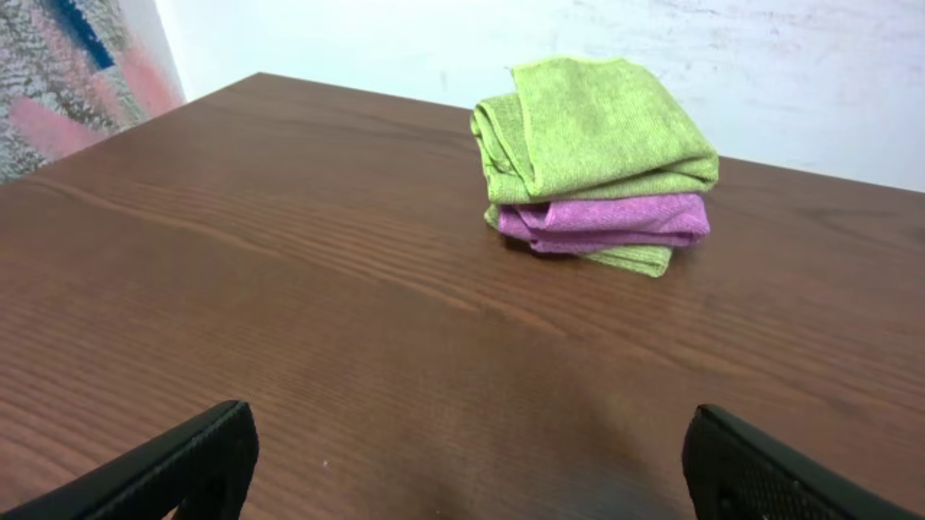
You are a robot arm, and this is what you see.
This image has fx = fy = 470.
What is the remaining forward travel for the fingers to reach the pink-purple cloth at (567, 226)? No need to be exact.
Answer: approx. 0.23 m
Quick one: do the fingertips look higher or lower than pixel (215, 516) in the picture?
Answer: higher
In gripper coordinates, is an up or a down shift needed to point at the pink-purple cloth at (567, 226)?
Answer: down
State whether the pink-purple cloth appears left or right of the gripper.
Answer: right
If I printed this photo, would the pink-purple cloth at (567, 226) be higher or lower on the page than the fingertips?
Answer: higher
